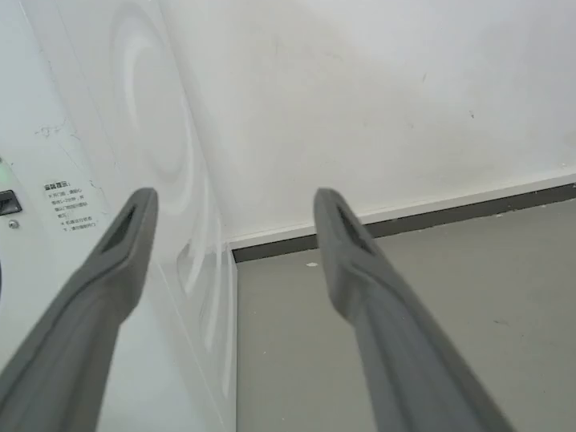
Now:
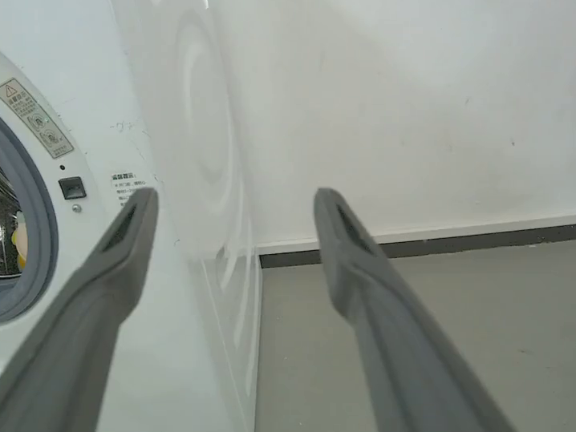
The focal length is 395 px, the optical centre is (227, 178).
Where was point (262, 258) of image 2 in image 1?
[235, 253]
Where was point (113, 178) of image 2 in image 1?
[46, 188]
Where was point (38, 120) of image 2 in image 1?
out of view
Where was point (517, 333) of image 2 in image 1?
[491, 304]
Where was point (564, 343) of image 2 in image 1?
[536, 310]
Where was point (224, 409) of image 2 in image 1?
[198, 418]
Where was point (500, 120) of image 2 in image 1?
[459, 94]
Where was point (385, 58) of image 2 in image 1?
[340, 40]
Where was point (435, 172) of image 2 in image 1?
[399, 151]
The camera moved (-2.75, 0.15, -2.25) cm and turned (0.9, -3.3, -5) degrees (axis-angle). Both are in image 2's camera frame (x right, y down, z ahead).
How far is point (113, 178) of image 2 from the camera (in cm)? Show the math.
Same point in image 1: (46, 188)
Lens distortion: small
Corrected for the turn = (46, 188) rotated by (-0.9, 3.3, 5) degrees = (72, 179)
Parallax in x = 72 - 113 = -41 px
Pixels from centre = 72 - 227 = -155 px
Depth = (focal length * move right - pixels from centre * move ahead) / parallax = (395 * (-2.75) - (-155) * (-2.25)) / (-41) = (-1086.25 - 348.75) / (-41) = -1435 / (-41) = 35.0 cm
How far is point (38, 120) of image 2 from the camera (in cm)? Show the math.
Same point in image 1: out of view, so can't triangulate
Depth by eye: about 35.8 cm
